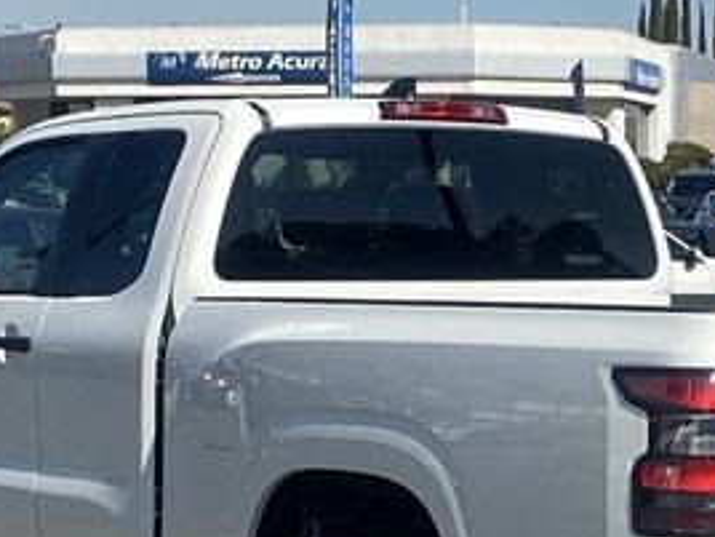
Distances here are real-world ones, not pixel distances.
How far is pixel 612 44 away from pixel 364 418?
201 feet

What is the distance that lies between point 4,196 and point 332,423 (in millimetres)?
2160

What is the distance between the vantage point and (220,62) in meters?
62.8

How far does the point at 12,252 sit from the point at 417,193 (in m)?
1.37

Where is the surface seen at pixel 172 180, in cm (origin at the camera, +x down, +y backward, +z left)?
(-26, -618, 55)

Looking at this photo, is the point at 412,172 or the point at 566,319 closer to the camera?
the point at 566,319

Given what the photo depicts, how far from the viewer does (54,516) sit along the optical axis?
628 centimetres

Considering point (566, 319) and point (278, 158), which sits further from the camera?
point (278, 158)

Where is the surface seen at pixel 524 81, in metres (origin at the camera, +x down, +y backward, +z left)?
(-5.56, -62.19, -4.97)

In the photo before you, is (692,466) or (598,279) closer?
(692,466)

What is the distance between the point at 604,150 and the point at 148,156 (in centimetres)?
162

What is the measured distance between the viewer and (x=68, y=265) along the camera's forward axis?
254 inches

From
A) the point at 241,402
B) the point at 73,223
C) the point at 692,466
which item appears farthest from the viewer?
the point at 73,223

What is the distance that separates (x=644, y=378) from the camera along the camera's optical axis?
447 cm

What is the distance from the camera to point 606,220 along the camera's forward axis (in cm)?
688

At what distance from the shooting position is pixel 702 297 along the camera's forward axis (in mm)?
5241

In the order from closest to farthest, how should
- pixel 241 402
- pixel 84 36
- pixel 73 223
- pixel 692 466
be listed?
pixel 692 466
pixel 241 402
pixel 73 223
pixel 84 36

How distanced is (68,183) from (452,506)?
89.3 inches

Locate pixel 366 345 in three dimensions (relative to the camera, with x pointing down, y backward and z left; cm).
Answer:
(19, -519, -2)

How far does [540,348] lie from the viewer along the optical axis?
4.72 m

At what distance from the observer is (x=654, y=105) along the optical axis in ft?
235

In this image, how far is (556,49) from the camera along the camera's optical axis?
6271 centimetres

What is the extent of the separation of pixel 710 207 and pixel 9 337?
31401 millimetres
